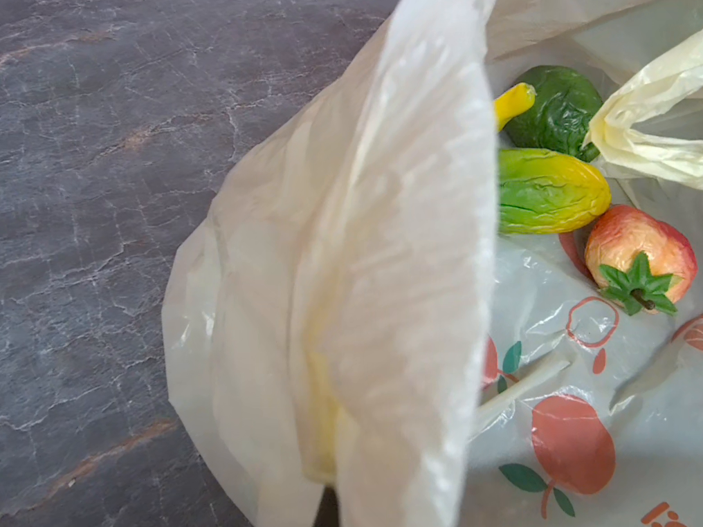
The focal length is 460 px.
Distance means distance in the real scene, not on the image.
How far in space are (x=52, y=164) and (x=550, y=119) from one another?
0.306 m

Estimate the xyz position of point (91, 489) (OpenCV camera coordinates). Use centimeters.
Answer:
(-11.3, 9.1, 21.7)

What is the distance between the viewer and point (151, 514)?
216mm

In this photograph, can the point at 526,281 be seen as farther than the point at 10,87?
No

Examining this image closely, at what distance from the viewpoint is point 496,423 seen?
0.243 meters

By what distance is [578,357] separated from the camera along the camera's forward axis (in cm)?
26.1

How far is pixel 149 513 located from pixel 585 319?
0.238 meters

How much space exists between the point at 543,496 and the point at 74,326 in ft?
0.792

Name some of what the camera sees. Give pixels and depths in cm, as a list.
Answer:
- yellow-green mango (548,190): 26.8 cm
- red apple (638,259): 25.9 cm

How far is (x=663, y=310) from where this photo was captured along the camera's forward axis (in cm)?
26.7

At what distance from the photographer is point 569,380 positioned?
0.256m

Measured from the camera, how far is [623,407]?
24.9cm

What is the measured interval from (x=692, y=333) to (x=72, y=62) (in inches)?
16.71

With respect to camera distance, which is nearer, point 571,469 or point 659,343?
point 571,469

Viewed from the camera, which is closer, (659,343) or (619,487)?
(619,487)

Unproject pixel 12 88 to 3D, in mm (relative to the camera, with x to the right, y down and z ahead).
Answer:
(-224, -109, 301)

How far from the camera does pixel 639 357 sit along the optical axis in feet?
0.863

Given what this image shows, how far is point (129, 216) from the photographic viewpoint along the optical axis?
0.274 m
